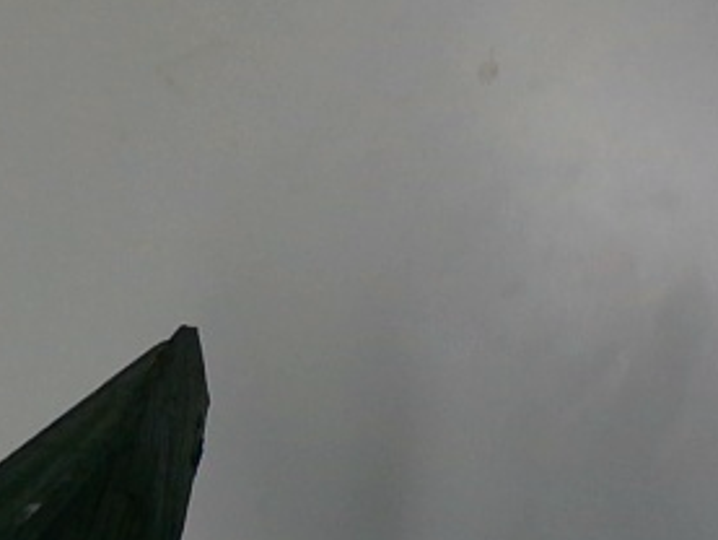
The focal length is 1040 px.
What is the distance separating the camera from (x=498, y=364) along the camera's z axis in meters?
0.244

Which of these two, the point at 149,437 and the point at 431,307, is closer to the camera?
the point at 149,437

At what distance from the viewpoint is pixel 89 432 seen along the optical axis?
89 mm

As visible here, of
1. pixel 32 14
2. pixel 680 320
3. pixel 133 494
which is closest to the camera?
pixel 133 494

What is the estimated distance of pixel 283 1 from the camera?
318mm

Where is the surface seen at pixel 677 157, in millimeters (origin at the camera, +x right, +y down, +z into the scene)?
(79, -28, 247)

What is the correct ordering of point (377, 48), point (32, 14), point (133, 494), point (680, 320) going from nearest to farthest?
1. point (133, 494)
2. point (680, 320)
3. point (377, 48)
4. point (32, 14)

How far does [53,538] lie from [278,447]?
0.181 metres

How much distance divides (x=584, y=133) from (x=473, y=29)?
0.050m

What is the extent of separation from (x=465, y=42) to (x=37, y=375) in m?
0.146

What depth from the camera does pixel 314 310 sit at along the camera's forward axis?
27.0cm

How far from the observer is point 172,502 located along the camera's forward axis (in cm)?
9.9

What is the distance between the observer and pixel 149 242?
30.1 cm

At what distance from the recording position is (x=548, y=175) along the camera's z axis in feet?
0.850

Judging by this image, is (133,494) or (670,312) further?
(670,312)

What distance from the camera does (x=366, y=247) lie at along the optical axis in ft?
0.891

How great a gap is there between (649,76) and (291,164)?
101mm

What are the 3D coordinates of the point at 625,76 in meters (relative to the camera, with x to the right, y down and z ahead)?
(0.070, -0.050, 0.262)

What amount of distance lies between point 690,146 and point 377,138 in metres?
0.086

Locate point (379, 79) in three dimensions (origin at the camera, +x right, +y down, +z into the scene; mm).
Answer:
(6, -54, 292)

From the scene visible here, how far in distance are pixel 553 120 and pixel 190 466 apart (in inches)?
7.22

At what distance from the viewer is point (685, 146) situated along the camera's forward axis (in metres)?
0.247

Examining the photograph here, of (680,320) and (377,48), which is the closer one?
(680,320)
